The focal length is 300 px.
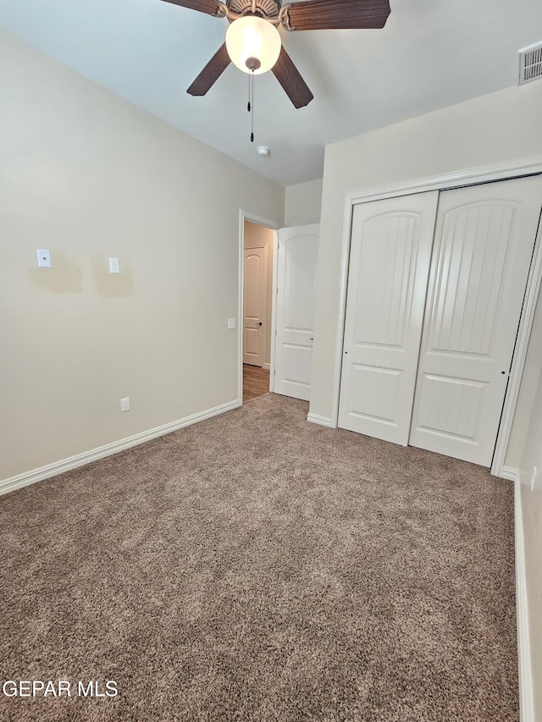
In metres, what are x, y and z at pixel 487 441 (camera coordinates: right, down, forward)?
(1.78, 0.66, 2.44)

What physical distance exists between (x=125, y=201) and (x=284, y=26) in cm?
164

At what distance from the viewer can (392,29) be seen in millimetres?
1625

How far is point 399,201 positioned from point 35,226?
9.14 ft

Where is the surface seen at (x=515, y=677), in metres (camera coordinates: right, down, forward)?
(0.90, 1.17, 1.10)

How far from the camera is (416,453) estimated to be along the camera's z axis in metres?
2.70

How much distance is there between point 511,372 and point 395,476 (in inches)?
46.7

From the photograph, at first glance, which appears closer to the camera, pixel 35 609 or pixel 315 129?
pixel 35 609

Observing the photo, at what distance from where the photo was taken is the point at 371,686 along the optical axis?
107cm

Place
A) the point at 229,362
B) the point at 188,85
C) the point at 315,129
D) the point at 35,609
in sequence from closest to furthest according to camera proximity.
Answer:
the point at 35,609
the point at 188,85
the point at 315,129
the point at 229,362

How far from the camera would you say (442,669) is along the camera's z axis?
1.12m

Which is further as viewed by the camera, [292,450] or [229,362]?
[229,362]

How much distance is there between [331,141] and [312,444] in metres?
2.86

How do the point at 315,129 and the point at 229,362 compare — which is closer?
the point at 315,129

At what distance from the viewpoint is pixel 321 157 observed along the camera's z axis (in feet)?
10.2

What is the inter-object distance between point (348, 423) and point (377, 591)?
70.7 inches

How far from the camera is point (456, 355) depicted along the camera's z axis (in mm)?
2486

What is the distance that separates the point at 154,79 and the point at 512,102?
8.16ft

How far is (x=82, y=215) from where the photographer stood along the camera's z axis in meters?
2.20

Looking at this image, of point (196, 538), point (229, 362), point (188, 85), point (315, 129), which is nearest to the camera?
point (196, 538)

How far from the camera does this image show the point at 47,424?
2205 mm

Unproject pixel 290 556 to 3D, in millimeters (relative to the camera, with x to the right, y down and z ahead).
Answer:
(103, 1059, 1607)

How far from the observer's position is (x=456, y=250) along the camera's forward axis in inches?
93.6
